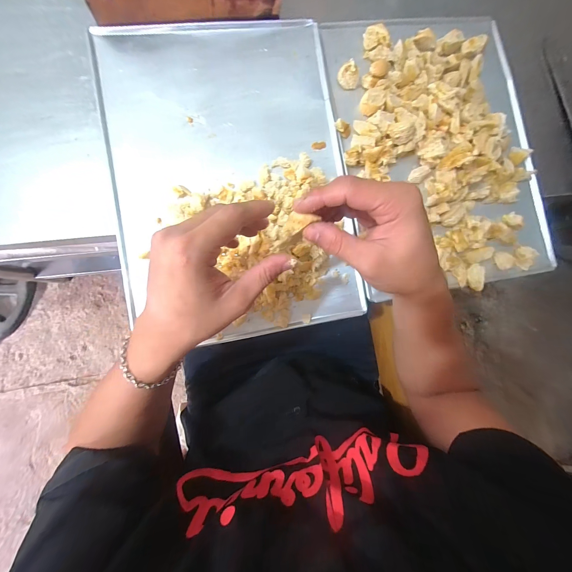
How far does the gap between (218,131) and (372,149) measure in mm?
227

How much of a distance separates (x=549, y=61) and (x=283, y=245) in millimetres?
635

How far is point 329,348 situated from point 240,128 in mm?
416

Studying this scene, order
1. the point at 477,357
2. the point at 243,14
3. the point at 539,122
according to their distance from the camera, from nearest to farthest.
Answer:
the point at 243,14, the point at 539,122, the point at 477,357

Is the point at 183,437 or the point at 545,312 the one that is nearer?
the point at 183,437

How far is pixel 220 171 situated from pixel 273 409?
391 mm

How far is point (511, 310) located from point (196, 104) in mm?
1723

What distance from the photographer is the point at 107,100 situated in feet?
1.080

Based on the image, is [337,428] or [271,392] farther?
[271,392]

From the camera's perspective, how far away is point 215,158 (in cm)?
35.0

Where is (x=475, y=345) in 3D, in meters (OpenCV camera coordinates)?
(1.008, 0.318, 1.281)

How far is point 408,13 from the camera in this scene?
1.523 feet

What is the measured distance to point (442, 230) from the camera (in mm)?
382

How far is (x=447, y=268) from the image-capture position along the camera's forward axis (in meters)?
0.356

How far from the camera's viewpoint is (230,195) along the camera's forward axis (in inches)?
13.08

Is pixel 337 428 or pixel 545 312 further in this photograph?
pixel 545 312

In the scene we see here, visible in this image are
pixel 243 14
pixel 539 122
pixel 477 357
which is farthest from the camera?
pixel 477 357

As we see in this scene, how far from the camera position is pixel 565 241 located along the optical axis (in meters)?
1.341

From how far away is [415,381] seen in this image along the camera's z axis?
34.1 cm

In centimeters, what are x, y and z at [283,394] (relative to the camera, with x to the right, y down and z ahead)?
(-0.4, 19.0, 42.3)

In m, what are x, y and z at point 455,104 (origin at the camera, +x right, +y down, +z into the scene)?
(0.244, -0.262, 0.348)

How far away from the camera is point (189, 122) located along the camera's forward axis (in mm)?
345

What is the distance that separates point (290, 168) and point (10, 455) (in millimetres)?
1544
